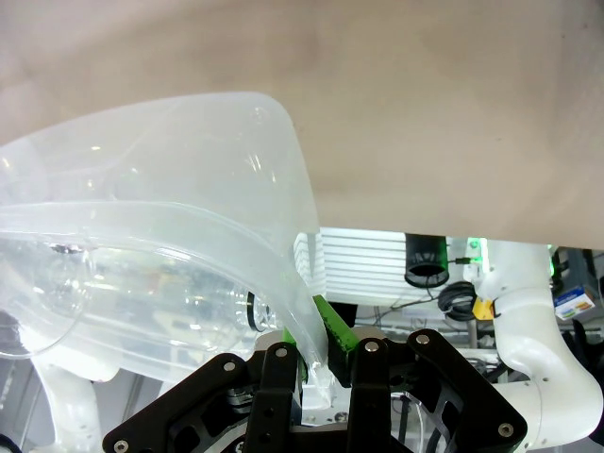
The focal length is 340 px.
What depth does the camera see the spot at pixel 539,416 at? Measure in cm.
Somewhere near 32.9 centimeters.
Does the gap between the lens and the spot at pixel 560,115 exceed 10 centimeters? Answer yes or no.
Yes
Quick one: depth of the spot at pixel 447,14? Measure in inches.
Maybe 8.1 inches.
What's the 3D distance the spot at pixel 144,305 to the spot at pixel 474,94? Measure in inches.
Somewhere around 12.8 inches.
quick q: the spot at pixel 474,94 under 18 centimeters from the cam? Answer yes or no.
No
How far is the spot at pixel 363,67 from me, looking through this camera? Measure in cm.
Estimated at 26.2 centimeters.
